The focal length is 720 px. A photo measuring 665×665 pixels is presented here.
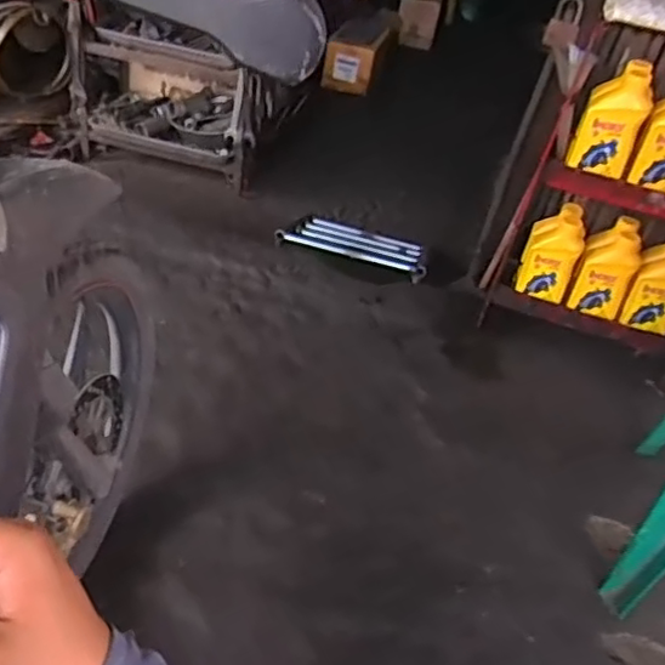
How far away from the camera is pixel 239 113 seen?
2128mm

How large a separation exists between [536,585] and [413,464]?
0.290 meters

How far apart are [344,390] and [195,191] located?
1.147 metres

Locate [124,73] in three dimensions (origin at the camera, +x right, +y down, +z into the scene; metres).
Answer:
(-0.708, -0.877, 2.425)

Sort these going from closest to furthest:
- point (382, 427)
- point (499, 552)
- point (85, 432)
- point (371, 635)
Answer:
point (85, 432) < point (371, 635) < point (499, 552) < point (382, 427)

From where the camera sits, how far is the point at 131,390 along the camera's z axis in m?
1.099

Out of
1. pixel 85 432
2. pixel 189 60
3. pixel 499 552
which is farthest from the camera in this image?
pixel 189 60

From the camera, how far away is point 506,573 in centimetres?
118.0

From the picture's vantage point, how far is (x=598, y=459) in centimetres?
166.6

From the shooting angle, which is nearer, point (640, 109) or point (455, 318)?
point (640, 109)

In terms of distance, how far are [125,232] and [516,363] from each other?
0.993m

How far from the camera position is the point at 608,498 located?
1.680m

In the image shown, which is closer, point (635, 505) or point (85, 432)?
point (85, 432)

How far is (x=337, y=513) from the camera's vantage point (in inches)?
48.81

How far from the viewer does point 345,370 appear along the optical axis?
1.475 metres

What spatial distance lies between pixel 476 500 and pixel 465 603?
0.190m

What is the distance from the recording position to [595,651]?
1121mm

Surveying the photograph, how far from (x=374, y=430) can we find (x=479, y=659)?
0.453 meters

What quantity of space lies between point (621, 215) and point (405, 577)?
2.835ft

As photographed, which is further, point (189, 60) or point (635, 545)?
point (189, 60)

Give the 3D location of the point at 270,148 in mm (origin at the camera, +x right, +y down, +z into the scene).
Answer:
(-201, -582, 2291)

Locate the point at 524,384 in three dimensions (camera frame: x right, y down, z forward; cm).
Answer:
(44.2, 12.0, 169.4)

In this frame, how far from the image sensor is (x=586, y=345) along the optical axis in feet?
5.352
